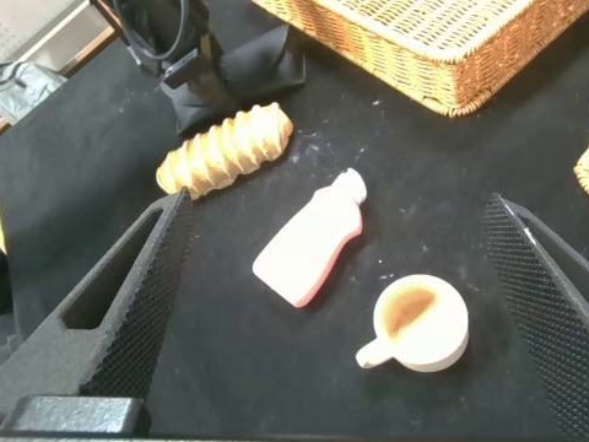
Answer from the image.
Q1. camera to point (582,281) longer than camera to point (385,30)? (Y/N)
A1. N

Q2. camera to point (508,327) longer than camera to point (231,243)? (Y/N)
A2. N

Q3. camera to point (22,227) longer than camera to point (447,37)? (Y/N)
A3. Y

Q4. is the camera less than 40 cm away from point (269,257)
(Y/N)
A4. Y

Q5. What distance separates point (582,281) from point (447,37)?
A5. Approximately 35.9 cm

